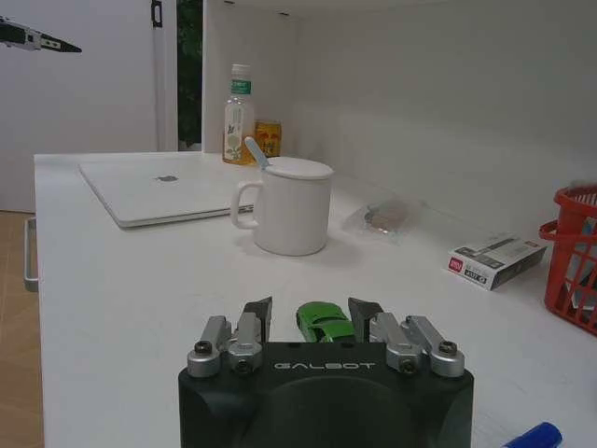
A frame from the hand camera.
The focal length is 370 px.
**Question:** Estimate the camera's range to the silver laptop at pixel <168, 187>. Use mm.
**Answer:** Its depth is about 564 millimetres.

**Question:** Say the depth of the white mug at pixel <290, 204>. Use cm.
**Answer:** Approximately 39.9 centimetres.

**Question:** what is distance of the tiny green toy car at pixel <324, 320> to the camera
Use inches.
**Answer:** 11.0 inches or so.

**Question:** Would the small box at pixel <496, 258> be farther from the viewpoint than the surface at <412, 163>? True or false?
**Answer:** false

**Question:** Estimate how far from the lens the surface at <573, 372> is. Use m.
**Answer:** I'd estimate 0.283 metres.

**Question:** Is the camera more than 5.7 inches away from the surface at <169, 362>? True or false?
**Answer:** true

